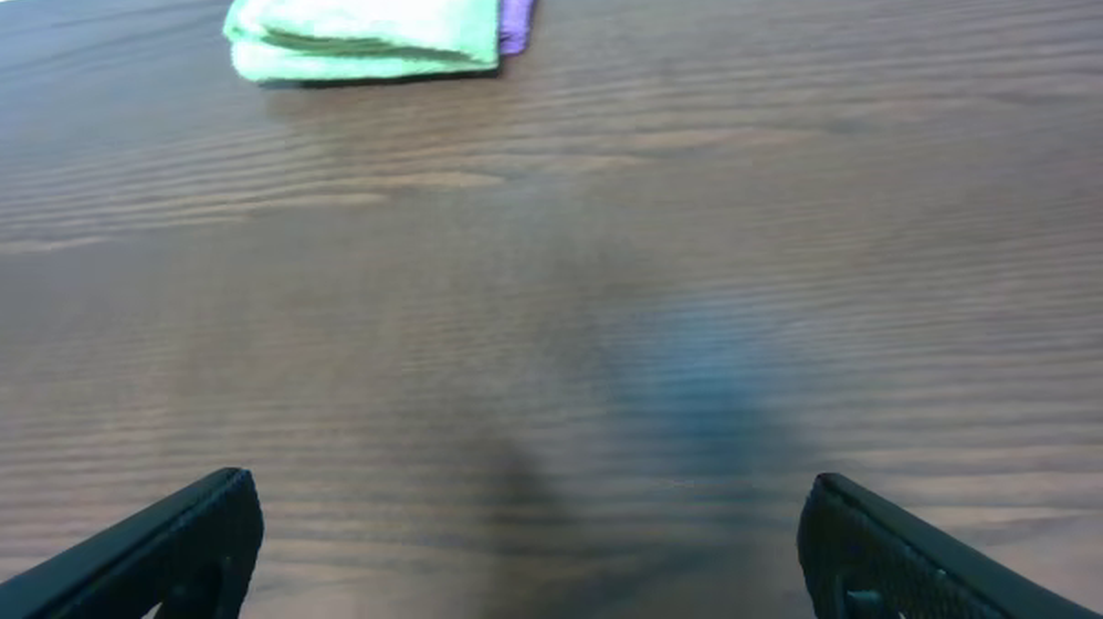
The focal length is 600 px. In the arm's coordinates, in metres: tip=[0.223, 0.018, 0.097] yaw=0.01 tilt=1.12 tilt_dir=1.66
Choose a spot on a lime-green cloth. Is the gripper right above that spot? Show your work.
Lime-green cloth: at (329, 19)
Spot straight below the gripper: (571, 615)
Error right in the picture ≈ -0.117 m
Error up in the picture ≈ 0.283 m
Picture right, in the arm's axes = (cos(yaw), sin(yaw)) = (cos(0.01), sin(0.01)) = (1.000, 0.010)
Picture up, in the arm's axes = (-sin(yaw), cos(yaw)) = (-0.010, 1.000)
Move = error right × picture right + error up × picture up = -0.117 × (1.000, 0.010) + 0.283 × (-0.010, 1.000) = (-0.120, 0.282) m
Goal = tip + move = (0.223, 0.018) + (-0.120, 0.282) = (0.103, 0.300) m
Distance to move = √((-0.120)² + 0.282²) = 0.306 m
Lined up (within 0.02 m)? 0.306 ≥ 0.02, so no
